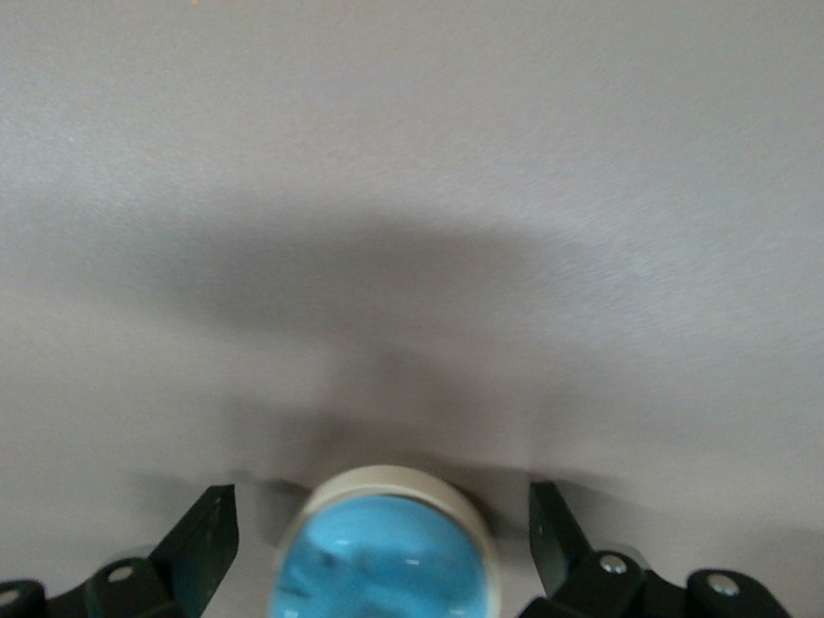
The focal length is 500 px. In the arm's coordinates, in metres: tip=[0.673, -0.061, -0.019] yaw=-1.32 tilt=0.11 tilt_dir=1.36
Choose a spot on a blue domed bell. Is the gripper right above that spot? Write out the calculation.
Blue domed bell: pixel (386, 564)
Spot straight below the gripper: (382, 492)
Error right in the picture ≈ 0.007 m
Error up in the picture ≈ 0.000 m
Picture right, in the arm's axes = (cos(yaw), sin(yaw)) = (cos(-1.32), sin(-1.32)) = (0.248, -0.969)
Picture up, in the arm's axes = (-sin(yaw), cos(yaw)) = (0.969, 0.248)
Move = error right × picture right + error up × picture up = 0.007 × (0.248, -0.969) + 0.000 × (0.969, 0.248) = (0.002, -0.007) m
Goal = tip + move = (0.673, -0.061) + (0.002, -0.007) = (0.675, -0.068) m
Length of the move = √(0.002² + (-0.007)²) = 0.007 m
Lined up (within 0.02 m)? 0.007 < 0.02, so yes
